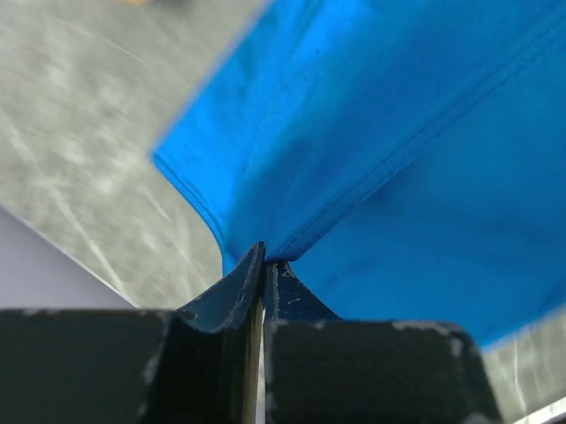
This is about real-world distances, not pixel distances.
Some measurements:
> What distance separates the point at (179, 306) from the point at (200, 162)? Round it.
It's about 13 centimeters.
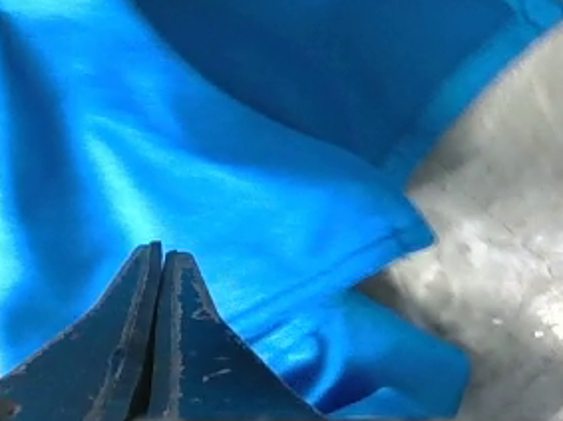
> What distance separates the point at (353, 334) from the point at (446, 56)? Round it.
It's about 8 centimeters.
